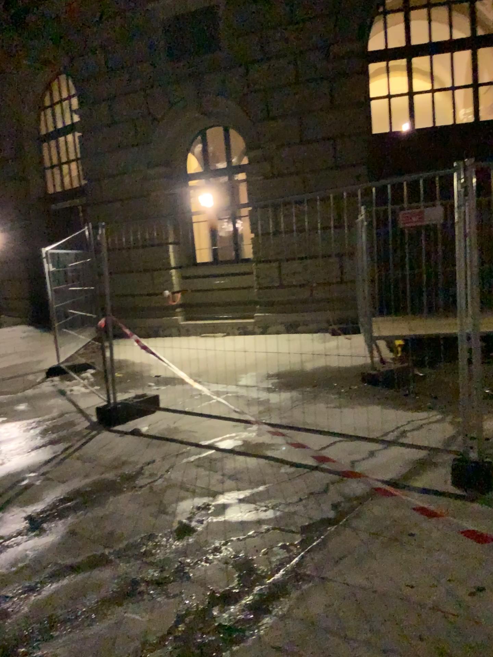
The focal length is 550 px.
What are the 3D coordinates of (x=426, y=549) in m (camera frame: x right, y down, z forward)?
(0.87, 1.10, 2.64)

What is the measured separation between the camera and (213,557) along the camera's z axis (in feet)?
9.00

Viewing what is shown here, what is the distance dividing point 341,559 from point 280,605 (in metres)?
0.44

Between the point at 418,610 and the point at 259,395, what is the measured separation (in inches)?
92.3

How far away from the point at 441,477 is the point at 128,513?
1.90m

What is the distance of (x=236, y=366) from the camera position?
14.9ft

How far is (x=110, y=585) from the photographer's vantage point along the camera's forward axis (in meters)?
2.57

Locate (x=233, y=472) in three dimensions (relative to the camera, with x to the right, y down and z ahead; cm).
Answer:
(-8, 106, 383)

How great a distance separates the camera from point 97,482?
12.6ft

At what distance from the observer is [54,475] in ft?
13.2

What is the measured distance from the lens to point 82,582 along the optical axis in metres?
2.61

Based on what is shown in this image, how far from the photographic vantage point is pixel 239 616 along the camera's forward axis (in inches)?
90.0

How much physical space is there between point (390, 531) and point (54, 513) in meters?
2.01

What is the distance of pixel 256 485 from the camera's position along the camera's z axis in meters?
3.59

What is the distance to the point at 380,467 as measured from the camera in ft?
11.9

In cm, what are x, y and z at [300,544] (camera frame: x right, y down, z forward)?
(28, 114, 281)
